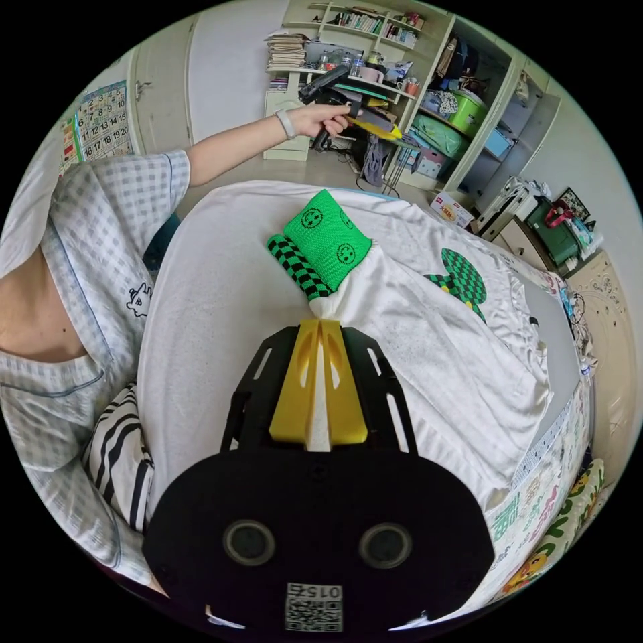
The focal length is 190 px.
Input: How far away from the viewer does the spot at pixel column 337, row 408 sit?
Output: Maybe 6.9 cm.
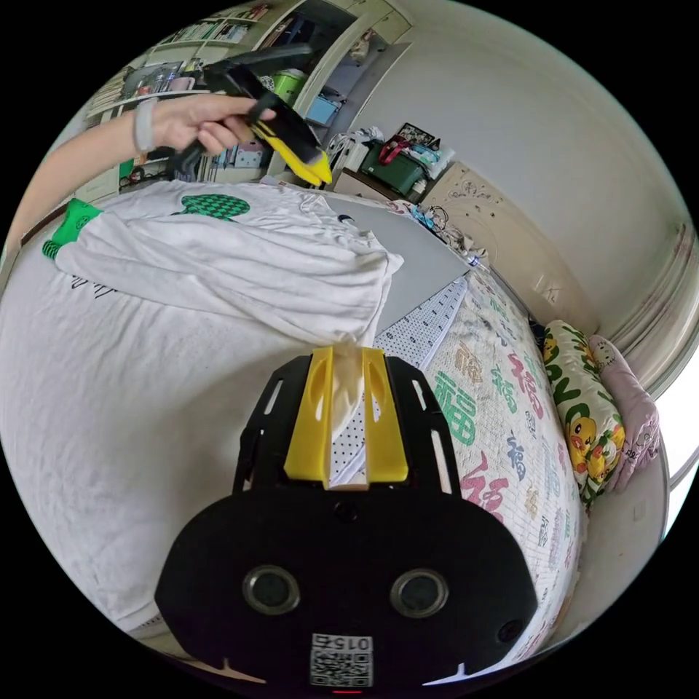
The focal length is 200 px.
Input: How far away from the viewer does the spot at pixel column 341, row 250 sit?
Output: Maybe 31.4 cm.
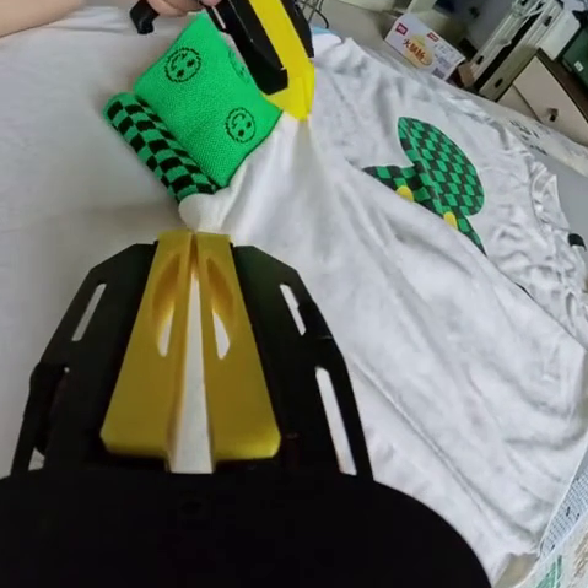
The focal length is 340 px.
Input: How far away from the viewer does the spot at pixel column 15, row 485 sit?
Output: Maybe 4.1 cm.
